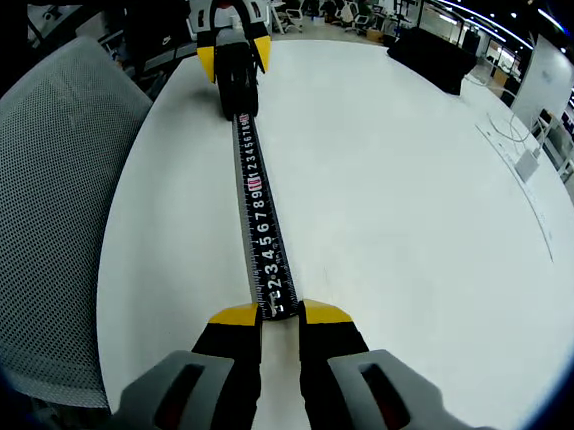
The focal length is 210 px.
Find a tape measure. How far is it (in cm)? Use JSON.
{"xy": [262, 233], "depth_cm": 14.5}
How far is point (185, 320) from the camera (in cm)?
11.9
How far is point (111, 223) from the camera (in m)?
0.166
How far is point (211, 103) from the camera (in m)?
0.269
